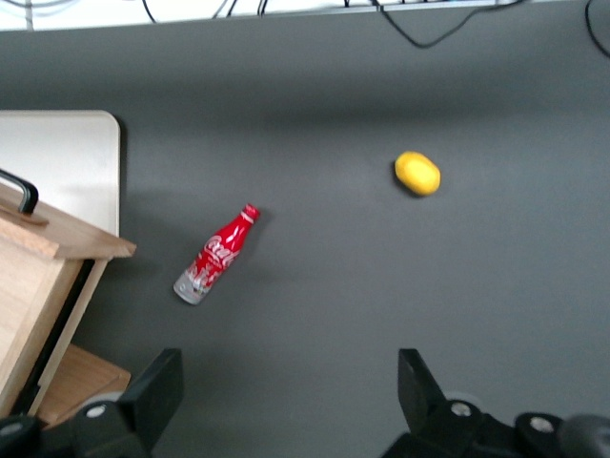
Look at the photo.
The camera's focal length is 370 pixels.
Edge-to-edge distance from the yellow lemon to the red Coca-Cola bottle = 0.239 metres
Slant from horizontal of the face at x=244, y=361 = 0°
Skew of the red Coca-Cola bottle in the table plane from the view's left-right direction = 51°
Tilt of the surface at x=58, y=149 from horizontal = 0°
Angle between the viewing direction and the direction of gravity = 2°
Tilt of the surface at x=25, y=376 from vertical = 11°
